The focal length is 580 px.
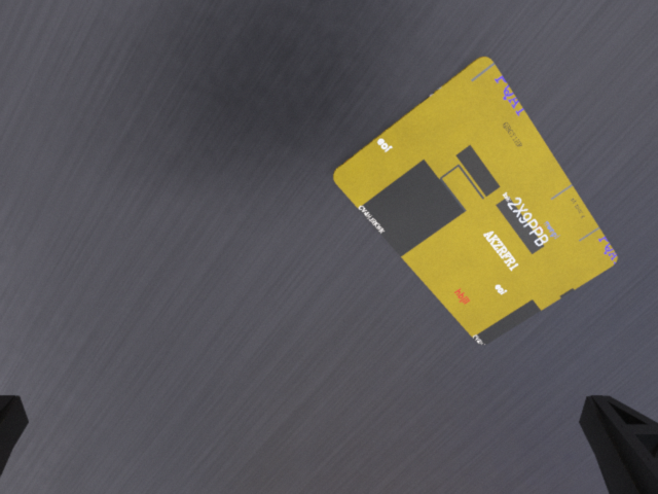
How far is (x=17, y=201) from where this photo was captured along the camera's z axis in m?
0.165

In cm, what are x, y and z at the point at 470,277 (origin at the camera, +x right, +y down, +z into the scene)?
(4.6, 1.0, 18.8)

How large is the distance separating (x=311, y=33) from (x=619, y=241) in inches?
4.66

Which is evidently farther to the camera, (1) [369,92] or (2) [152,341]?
(2) [152,341]

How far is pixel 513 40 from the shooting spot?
15.2 cm

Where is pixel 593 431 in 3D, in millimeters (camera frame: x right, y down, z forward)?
(45, 31, 98)

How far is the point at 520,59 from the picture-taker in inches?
6.10

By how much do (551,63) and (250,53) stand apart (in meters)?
0.081

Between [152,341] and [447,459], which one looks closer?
[152,341]

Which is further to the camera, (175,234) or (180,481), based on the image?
(180,481)

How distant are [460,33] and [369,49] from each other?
24 millimetres

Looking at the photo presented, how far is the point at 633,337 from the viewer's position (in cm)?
20.7

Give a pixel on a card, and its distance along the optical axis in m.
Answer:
[477, 204], 0.175 m

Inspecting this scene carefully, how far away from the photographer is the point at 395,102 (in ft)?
0.520

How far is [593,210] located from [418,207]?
56 mm

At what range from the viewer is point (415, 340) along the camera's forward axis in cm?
20.1

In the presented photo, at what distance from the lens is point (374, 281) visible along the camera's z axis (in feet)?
0.614

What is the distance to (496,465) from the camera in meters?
0.236
